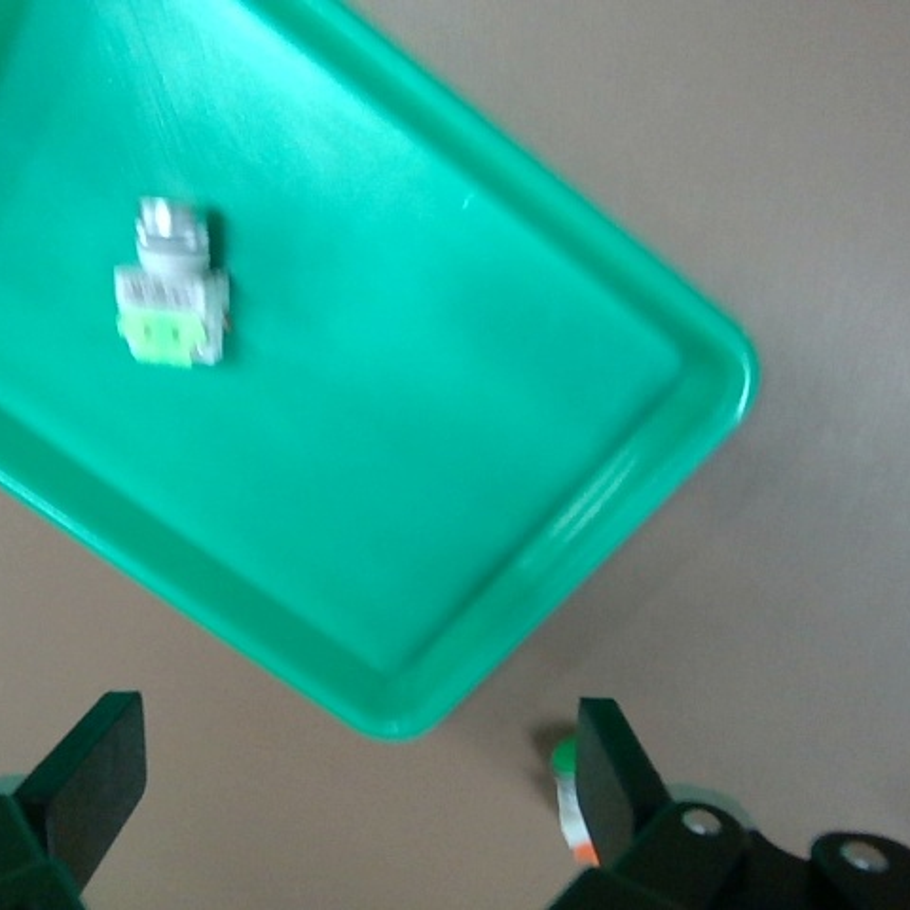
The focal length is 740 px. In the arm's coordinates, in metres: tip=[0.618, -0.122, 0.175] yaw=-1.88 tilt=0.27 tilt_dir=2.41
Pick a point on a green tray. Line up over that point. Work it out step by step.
Green tray: at (467, 383)
Spot straight below the gripper: (428, 471)
Error right in the image ≈ 0.019 m
Error up in the image ≈ 0.041 m
Image right, in the arm's axes = (cos(yaw), sin(yaw)) = (cos(-1.88), sin(-1.88)) = (-0.304, -0.953)
Image up, in the arm's axes = (-sin(yaw), cos(yaw)) = (0.953, -0.304)
Move = error right · image right + error up · image up = 0.019 · (-0.304, -0.953) + 0.041 · (0.953, -0.304) = (0.033, -0.031) m
Goal = tip + move = (0.618, -0.122) + (0.033, -0.031) = (0.651, -0.153) m
Distance to move = √(0.033² + (-0.031)²) = 0.045 m
Already lined up (within 0.02 m)? 0.045 ≥ 0.02, so no
